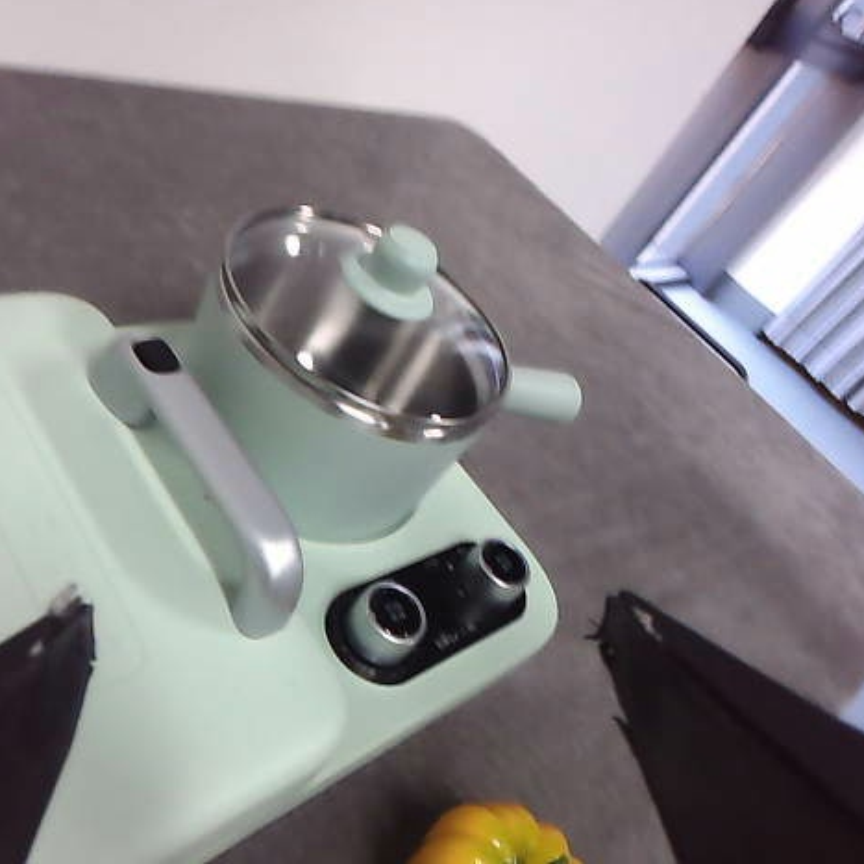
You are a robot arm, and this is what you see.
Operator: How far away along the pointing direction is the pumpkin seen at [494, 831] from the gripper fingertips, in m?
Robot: 0.17m
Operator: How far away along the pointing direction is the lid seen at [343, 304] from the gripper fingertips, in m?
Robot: 0.28m
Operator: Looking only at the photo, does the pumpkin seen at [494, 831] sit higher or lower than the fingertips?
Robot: lower
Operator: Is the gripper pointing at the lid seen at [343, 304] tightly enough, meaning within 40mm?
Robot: yes
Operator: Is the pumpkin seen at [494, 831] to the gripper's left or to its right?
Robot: right
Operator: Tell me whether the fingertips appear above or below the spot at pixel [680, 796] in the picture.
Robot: above
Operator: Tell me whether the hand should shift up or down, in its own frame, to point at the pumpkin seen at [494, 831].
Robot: down
